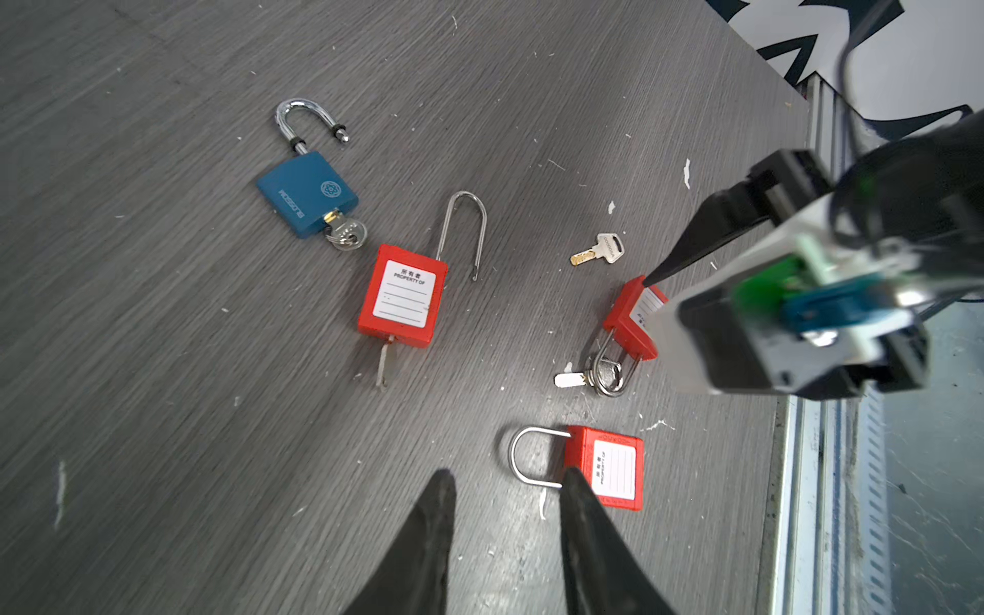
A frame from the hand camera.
**To make the key at (610, 248) as far from the camera as the blue padlock at (305, 190), which way would the key at (610, 248) need to move, toward the camera or away from the camera?**
toward the camera

**If the gripper needs to retreat from the blue padlock at (305, 190), does it go left or right from the camera's viewpoint?**
right

**Suppose the red padlock at (602, 453) leans over sideways onto the shackle at (299, 103). Which side of the red padlock at (602, 453) should be propped, right or left, camera's view?**
left

**In an unmirrored copy of the camera image, which side of the red padlock at (602, 453) would the blue padlock at (305, 190) appear on: right or left?**
left

**In standard image coordinates, is the x value of the shackle at (299, 103) less than half the image width?**
yes

**If you read the image row by row starting at the top edge, which of the red padlock at (602, 453) or the key at (610, 248) comes up first?**
the key

